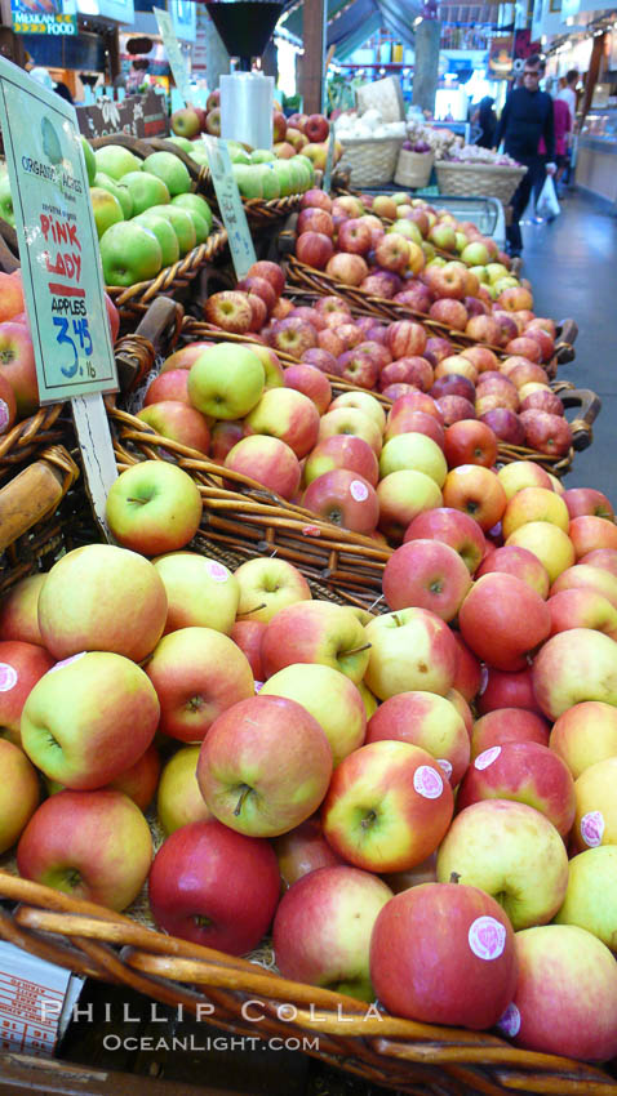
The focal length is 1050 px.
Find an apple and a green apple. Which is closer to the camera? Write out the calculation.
Apple: pixel (451, 952), depth ≈ 61.2 cm
Green apple: pixel (181, 792), depth ≈ 70.9 cm
Depths: 61.2 < 70.9
Answer: apple
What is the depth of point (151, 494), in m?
0.822
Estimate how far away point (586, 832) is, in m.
0.738
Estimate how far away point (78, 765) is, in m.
0.663
